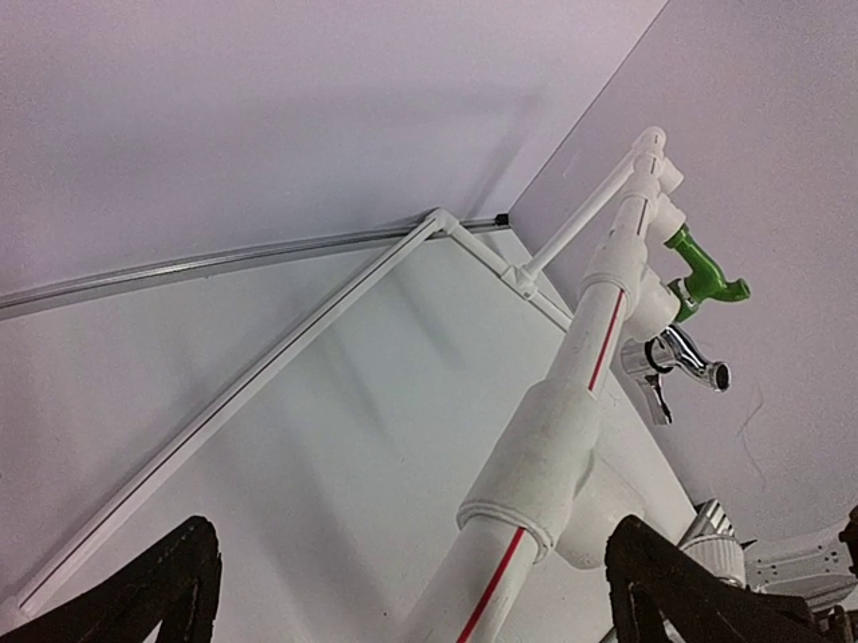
> Question for the scene: gripper goes 8 inches ahead in its facing direction — is the green faucet at [707, 281] still beyond it?
Yes.
> Is the chrome faucet at [653, 358] beyond where the jaws end up after a 20 inches advance along their pointing direction?
No.
> Which way, and how far, should the hand shift sideways to be centered on the chrome faucet at [653, 358] (inches)? Spell it out.
Six inches right.
> So is the green faucet at [707, 281] left of the fingers, or right of them?
Right.
